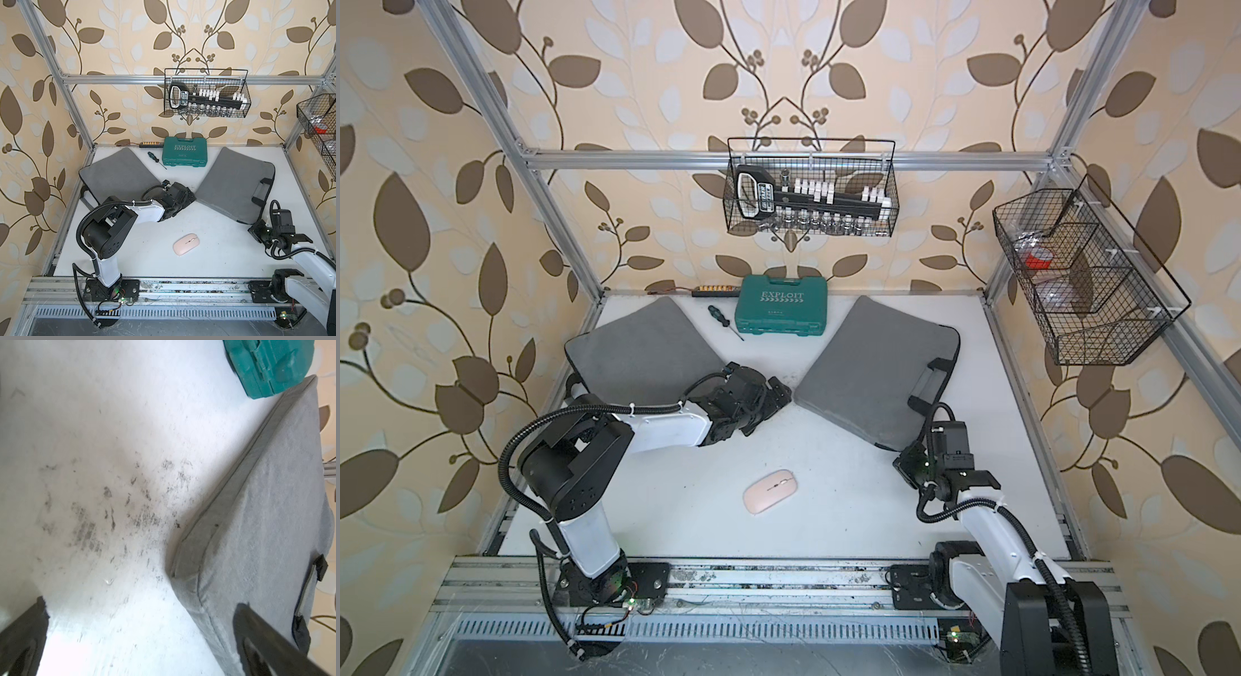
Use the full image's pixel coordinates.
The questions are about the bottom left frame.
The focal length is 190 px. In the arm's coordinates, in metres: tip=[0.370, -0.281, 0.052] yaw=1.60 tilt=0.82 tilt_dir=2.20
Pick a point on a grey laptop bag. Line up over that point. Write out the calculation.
Grey laptop bag: at (265, 515)
Going straight down, the gripper lands at: (106, 590)
Error right in the image ≈ 0.169 m
Error up in the image ≈ 0.038 m
Image right, in the arm's axes = (cos(yaw), sin(yaw)) = (cos(1.60), sin(1.60)) = (-0.029, 1.000)
Image up, in the arm's axes = (-sin(yaw), cos(yaw)) = (-1.000, -0.029)
Move = error right · image right + error up · image up = 0.169 · (-0.029, 1.000) + 0.038 · (-1.000, -0.029) = (-0.043, 0.168) m
Target = tip + move = (0.370, -0.281) + (-0.043, 0.168) = (0.327, -0.113) m
Distance to move = √((-0.043)² + 0.168²) = 0.173 m
Already lined up (within 0.02 m)? 0.173 ≥ 0.02, so no
